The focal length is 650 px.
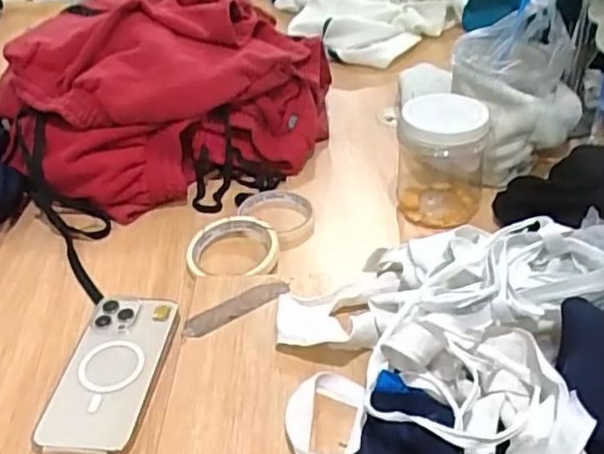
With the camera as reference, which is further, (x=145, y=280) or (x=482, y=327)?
(x=145, y=280)

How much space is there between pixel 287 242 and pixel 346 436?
0.287m

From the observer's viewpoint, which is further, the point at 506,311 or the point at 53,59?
the point at 53,59

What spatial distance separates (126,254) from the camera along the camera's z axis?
0.730 meters

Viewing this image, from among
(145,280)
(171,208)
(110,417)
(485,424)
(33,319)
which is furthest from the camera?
(171,208)

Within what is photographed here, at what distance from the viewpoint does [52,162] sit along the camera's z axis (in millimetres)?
735

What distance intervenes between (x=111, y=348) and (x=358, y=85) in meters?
0.636

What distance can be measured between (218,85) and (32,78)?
0.229 m

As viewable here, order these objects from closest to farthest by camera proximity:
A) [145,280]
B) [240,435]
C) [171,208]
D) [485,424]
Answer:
1. [485,424]
2. [240,435]
3. [145,280]
4. [171,208]

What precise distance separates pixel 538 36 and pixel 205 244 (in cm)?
46.1

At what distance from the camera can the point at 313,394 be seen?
47.9 centimetres

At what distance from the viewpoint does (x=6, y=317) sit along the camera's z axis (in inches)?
24.82

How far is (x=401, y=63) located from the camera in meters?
1.053

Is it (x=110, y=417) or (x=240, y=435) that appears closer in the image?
(x=240, y=435)

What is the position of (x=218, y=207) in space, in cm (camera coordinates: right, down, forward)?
(-9.8, -2.4, 76.6)

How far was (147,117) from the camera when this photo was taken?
749mm

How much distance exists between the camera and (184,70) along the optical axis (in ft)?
2.468

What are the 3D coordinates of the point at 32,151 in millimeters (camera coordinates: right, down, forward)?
(-308, -87, 747)

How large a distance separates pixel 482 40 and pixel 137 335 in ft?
1.660

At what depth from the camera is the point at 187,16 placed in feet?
2.733

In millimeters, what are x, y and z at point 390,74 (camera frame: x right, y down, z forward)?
(144, -248, 1042)

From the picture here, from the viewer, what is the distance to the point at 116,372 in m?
0.559

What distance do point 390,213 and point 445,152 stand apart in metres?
0.130
